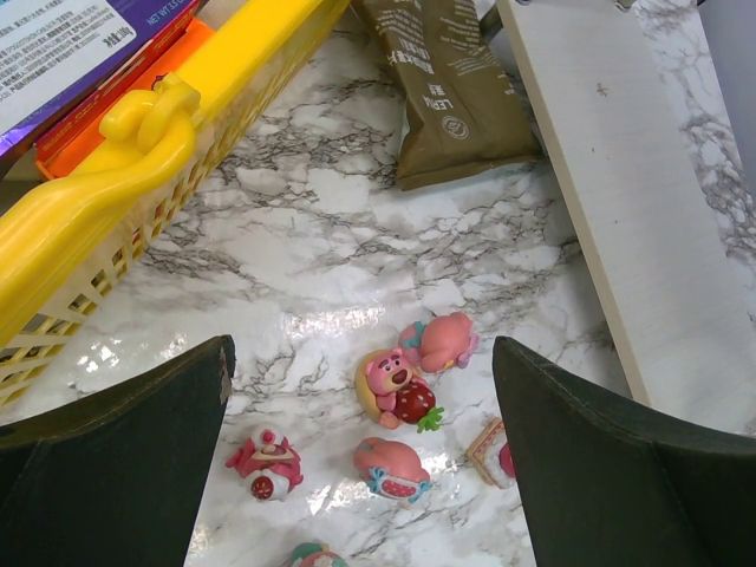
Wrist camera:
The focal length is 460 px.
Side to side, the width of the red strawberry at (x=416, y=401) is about 2.8 centimeters.
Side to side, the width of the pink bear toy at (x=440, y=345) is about 4.0 centimeters.
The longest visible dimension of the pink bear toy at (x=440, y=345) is 6.0 centimeters.
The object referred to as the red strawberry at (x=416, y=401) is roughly 4.0 centimeters long.
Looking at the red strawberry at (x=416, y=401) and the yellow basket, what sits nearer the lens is the yellow basket.
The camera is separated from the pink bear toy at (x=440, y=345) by 35.6 centimeters.
